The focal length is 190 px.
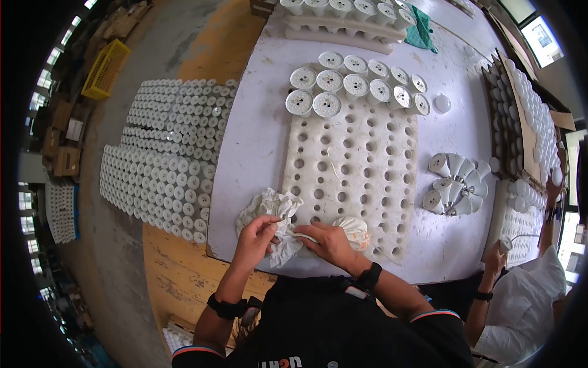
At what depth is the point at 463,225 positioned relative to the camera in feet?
1.654

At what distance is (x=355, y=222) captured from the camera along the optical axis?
0.421 metres

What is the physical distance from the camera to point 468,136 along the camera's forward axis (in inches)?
20.20

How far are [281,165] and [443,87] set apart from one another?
0.683 metres

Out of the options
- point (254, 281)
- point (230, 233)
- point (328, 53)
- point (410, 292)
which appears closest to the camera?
point (410, 292)

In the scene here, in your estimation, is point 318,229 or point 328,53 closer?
point 318,229

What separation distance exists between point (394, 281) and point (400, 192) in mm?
251

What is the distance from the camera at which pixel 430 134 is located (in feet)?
1.673

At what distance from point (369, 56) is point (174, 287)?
2.189 meters

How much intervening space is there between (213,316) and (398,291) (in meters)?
0.341

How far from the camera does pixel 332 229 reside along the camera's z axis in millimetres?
349

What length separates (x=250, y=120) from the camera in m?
0.506

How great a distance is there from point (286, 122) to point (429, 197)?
0.483 m

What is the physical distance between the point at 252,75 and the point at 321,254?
1.779ft

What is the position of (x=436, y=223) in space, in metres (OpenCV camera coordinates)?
(0.436, 0.133, 0.501)

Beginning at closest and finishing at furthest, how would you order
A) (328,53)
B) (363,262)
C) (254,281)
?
(363,262) → (328,53) → (254,281)

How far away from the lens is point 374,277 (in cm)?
31.3

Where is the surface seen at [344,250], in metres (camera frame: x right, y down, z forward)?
(0.078, 0.130, 0.344)

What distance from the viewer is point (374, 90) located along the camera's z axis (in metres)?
0.413

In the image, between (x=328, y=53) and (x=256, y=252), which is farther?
(x=328, y=53)

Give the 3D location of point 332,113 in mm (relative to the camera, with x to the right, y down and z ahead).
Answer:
(64, -163, 414)

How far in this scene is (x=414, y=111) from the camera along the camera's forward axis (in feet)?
1.556

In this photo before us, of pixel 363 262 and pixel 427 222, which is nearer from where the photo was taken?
pixel 363 262
